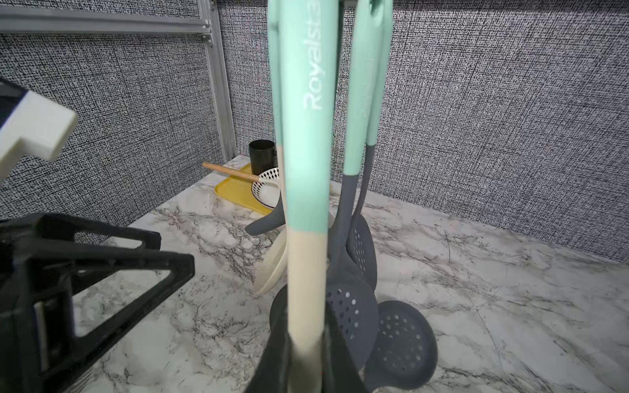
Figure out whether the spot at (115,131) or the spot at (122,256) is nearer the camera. spot at (122,256)
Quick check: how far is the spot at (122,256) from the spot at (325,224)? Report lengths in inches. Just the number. 5.2
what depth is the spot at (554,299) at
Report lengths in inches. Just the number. 17.1
